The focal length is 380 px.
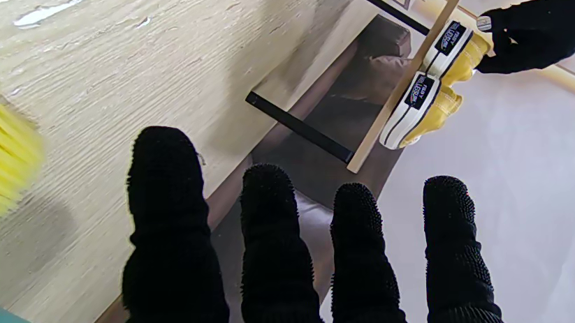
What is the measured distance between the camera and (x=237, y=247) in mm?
578

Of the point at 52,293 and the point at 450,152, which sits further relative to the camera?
the point at 450,152

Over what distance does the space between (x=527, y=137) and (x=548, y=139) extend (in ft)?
0.175

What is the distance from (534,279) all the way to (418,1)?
0.656m

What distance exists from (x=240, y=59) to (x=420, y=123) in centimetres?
21.8

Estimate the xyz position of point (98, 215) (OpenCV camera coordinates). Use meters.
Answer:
(-0.161, 0.047, 0.367)

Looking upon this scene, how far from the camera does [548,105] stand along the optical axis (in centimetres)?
77.7

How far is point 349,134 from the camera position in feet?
2.216

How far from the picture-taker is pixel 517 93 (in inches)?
31.01

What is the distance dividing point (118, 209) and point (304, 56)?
357mm

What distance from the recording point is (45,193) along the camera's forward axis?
290 millimetres

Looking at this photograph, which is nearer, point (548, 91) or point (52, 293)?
point (52, 293)

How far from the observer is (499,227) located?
612 millimetres

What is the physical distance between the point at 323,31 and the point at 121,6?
1.352 ft

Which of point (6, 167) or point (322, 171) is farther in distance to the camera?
point (322, 171)

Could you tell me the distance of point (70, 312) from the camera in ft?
1.389

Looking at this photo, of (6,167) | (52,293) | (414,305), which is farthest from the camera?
(414,305)

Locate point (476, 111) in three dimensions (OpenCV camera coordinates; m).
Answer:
(0.397, -0.107, 0.750)

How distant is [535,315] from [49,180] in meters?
0.635

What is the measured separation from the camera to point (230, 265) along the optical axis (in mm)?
565

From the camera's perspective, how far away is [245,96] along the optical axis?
50.2 cm

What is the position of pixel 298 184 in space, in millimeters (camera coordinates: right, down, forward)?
(21, 38, 635)

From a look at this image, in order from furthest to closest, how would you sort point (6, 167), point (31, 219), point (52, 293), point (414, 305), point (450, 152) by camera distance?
point (450, 152)
point (414, 305)
point (52, 293)
point (31, 219)
point (6, 167)
